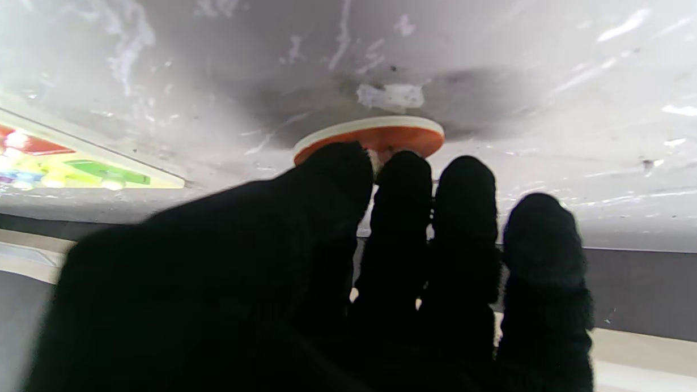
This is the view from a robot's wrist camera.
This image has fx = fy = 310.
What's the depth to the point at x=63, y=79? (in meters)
0.108 meters
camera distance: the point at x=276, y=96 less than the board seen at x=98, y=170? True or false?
true
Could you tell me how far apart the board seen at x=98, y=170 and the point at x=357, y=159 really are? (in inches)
8.1 inches
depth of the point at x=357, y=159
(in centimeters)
9.2 centimeters
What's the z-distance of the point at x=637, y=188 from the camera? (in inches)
6.1 inches
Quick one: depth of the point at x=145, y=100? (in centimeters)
11.8 centimeters
